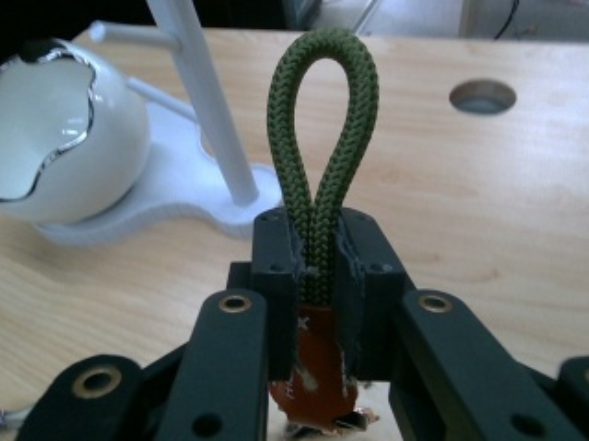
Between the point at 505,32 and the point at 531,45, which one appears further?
the point at 505,32

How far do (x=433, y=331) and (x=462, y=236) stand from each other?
0.21 m

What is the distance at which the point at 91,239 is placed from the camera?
0.30 metres

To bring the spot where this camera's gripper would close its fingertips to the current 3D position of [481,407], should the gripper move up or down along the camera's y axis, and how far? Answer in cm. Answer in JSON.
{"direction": "down", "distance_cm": 1.7}

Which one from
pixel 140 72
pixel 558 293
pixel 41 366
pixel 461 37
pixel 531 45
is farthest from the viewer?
pixel 461 37

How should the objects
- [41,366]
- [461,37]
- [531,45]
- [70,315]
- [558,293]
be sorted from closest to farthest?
[558,293], [41,366], [70,315], [531,45], [461,37]

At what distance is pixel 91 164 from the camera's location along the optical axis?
0.816ft

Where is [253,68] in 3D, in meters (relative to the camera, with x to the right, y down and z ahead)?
(-0.044, -0.160, 0.420)

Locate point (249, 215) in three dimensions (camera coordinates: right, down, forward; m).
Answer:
(-0.032, -0.003, 0.277)

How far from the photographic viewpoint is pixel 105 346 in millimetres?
248

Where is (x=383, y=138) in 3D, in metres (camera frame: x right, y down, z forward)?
(0.070, -0.065, 0.321)

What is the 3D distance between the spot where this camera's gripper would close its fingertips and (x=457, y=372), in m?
0.06

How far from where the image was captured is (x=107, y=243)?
302 mm

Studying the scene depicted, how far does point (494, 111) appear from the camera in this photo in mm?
324

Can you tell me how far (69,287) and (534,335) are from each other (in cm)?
29.7

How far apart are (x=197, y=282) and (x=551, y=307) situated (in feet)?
0.68

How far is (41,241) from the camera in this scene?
317mm

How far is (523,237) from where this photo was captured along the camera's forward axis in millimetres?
247

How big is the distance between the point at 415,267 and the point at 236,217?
122 mm

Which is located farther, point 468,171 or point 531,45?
point 531,45

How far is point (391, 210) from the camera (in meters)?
0.28

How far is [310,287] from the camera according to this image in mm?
95

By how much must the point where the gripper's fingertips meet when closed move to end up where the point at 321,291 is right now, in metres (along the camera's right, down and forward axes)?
(0.002, 0.010, -0.019)

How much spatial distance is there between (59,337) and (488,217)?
290 mm

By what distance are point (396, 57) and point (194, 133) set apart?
20.5 centimetres

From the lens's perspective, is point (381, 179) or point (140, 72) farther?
point (140, 72)

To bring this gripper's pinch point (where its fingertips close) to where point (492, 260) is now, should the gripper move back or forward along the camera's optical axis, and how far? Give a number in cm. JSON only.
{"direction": "forward", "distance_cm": 12.8}
